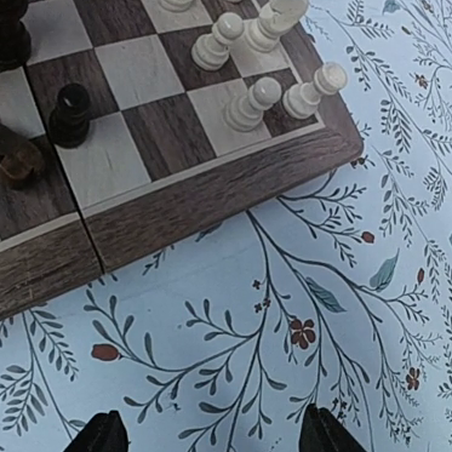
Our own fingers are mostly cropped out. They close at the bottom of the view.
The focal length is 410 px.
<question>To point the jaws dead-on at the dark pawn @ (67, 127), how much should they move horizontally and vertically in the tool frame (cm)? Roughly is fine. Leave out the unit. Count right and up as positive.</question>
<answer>[-5, +6]</answer>
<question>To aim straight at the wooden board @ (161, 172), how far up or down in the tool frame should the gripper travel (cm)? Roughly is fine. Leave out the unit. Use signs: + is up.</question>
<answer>+4</answer>
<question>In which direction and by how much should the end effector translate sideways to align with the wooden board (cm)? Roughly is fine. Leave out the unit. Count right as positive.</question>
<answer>-2</answer>
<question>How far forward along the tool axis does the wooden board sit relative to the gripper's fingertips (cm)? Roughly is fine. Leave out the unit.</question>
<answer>8</answer>
